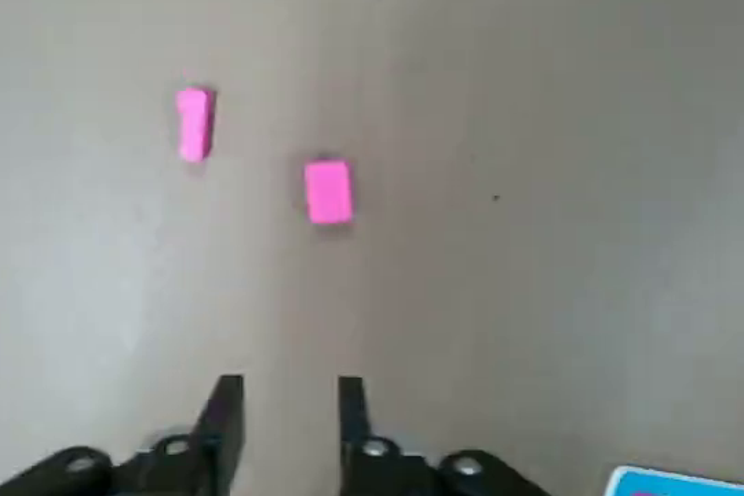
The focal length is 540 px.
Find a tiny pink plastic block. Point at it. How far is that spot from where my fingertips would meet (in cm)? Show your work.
Where the fingertips would meet: at (292, 404), depth ≈ 15.6 cm
Tiny pink plastic block: at (328, 185), depth ≈ 28.9 cm
Ahead = object depth − fingertip depth = 28.9 − 15.6 = 13.3 cm
Right of the fingertips ≈ 1.3 cm
Down from the fingertips ≈ -7.5 cm
Total distance = √(ahead² + right² + down²) = √(13.3² + 1.3² + (-7.5)²) = 15.3 cm
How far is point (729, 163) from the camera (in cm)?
30.1
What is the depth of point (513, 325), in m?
0.316
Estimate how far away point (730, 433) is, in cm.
32.8
